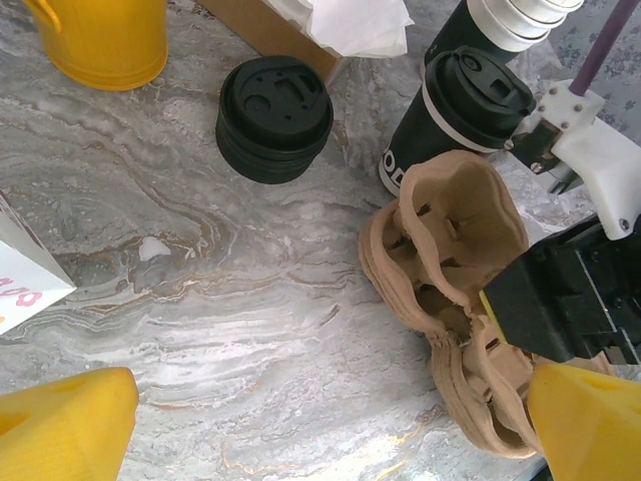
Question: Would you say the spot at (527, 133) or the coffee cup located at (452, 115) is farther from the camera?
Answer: The more distant is the coffee cup located at (452, 115).

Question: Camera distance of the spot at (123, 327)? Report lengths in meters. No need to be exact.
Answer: 0.27 m, roughly.

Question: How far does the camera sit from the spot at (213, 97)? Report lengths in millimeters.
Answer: Somewhere near 344 mm.

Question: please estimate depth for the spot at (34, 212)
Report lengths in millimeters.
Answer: Depth: 271 mm.

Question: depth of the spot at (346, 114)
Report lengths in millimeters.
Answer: It's 391 mm away.

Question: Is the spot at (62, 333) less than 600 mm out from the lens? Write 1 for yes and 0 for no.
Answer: 1

